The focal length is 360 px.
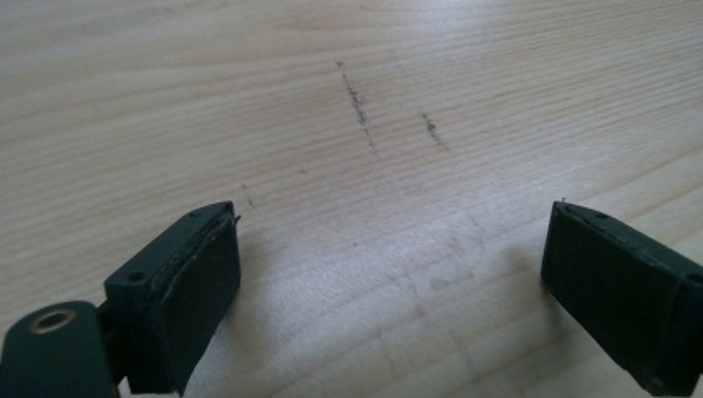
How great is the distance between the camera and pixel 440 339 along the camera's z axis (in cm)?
9.5

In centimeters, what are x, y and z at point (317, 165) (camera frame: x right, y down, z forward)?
(-1.1, -1.1, 11.7)

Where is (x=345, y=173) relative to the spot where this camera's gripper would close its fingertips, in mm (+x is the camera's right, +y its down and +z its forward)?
(-12, -16, 2)

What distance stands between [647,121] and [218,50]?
15.7 centimetres

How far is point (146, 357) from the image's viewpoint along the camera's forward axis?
0.061 m

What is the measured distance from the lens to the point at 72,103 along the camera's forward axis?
0.418 ft

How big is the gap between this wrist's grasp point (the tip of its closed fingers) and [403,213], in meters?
0.008

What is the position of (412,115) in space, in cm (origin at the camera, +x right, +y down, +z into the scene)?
(2.1, -2.9, 12.5)

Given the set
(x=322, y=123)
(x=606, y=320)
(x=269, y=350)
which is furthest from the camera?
(x=322, y=123)

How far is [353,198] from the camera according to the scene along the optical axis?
11.2cm

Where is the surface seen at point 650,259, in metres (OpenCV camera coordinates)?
(0.052, 0.011, 0.062)

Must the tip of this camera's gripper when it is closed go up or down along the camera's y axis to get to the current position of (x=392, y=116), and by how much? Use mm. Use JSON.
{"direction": "up", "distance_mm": 36}

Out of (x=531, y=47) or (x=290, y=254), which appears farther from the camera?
(x=531, y=47)

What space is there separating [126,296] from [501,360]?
0.286 ft

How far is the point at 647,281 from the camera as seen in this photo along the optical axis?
0.205 feet

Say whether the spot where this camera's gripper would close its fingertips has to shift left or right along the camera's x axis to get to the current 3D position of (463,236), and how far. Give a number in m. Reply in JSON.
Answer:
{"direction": "right", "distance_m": 0.024}

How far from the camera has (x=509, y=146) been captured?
119 millimetres

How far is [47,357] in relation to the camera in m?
0.051

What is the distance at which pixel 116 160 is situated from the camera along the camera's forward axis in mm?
118

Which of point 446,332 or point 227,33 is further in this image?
point 227,33

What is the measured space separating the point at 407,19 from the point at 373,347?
0.123 m

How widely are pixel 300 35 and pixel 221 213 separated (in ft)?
0.295

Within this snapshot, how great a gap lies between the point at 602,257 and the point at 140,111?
0.142 meters

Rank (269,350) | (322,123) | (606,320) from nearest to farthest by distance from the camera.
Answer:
(606,320), (269,350), (322,123)

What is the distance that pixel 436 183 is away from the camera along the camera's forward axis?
0.374ft

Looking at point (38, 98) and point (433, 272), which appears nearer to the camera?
point (433, 272)

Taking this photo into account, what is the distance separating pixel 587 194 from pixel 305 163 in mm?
90
